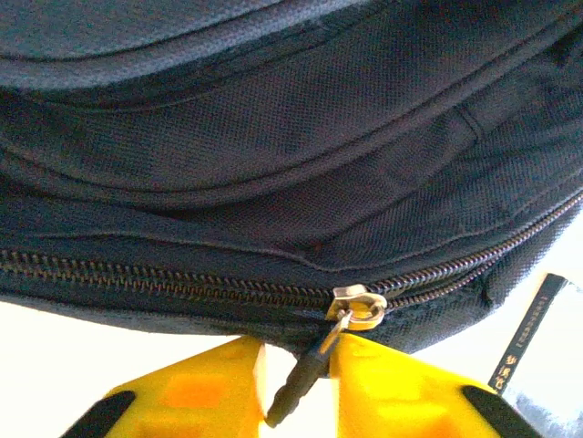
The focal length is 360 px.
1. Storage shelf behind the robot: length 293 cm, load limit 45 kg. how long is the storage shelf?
The storage shelf is 293 cm long.
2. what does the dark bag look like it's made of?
It looks like a woven synthetic fabric, possibly nylon or polyester.
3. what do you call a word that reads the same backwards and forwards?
a palindrome
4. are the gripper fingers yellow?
Yes, they are.
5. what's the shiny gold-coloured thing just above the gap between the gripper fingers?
It's a zipper slider.
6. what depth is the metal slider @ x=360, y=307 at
3.7 inches.
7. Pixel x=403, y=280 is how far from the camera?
3.7 inches.
